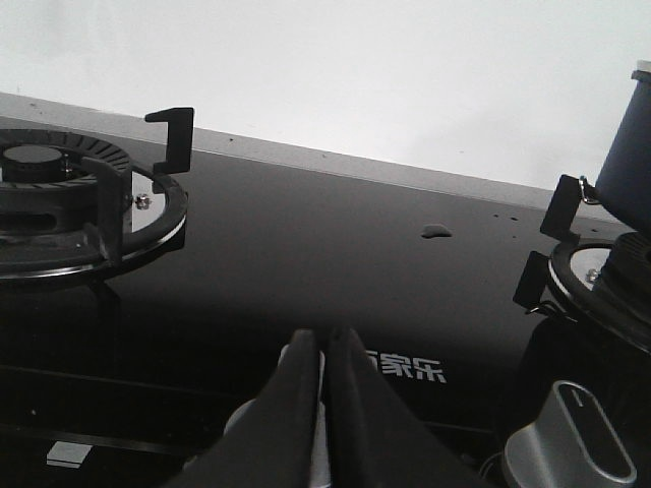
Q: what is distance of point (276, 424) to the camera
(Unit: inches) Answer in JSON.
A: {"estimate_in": 3}
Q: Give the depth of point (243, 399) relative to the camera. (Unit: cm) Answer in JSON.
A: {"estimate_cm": 20}
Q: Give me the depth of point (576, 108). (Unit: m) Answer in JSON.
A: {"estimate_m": 0.55}
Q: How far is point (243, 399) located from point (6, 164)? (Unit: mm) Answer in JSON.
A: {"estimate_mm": 197}
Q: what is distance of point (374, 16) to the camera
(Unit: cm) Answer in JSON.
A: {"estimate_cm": 51}
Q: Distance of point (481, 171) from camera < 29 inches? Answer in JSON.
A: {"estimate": true}
